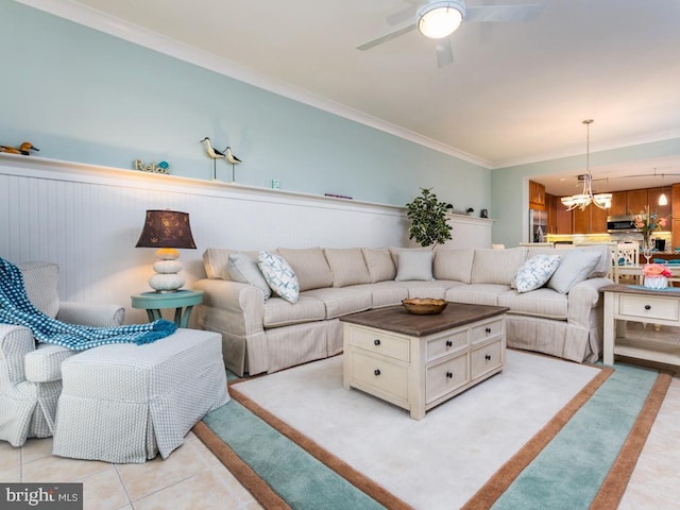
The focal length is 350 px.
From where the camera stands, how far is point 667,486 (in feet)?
4.20

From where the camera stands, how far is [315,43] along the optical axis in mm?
2992

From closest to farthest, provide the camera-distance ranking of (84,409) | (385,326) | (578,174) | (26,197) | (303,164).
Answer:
(84,409) < (385,326) < (26,197) < (303,164) < (578,174)

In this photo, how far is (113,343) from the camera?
1710 mm

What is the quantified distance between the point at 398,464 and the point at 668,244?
31.1ft

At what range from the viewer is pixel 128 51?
2811 mm

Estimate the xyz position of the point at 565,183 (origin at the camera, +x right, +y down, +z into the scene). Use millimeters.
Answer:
(4951, -1573, 7688)

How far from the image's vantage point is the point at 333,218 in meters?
4.29

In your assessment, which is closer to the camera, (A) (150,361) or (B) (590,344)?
(A) (150,361)

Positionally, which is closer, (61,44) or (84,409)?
(84,409)

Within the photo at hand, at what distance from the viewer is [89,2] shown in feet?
8.26

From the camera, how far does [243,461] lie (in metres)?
1.46

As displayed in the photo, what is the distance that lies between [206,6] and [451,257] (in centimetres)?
344

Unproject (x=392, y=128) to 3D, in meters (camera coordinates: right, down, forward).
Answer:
(0.75, -1.82, 5.01)

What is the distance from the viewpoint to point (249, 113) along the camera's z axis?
3555 mm

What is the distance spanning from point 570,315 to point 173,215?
123 inches

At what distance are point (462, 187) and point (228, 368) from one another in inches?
209

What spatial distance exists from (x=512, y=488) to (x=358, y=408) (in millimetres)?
841

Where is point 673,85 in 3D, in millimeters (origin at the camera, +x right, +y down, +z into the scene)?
(3532, -1797, 3717)

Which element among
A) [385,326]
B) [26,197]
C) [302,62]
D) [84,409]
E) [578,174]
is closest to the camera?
[84,409]

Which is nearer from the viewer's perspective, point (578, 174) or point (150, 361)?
point (150, 361)

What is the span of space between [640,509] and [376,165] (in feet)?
14.1

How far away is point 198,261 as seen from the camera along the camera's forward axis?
3.22 metres
